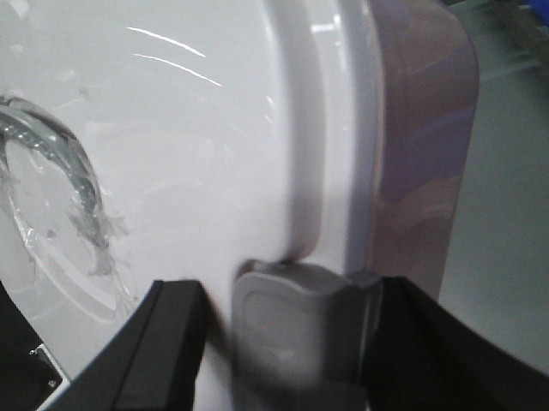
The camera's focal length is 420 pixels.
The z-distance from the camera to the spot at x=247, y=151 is 9.4 cm.
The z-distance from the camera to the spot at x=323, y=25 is 8.3 cm.
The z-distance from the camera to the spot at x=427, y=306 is 9.1 cm.
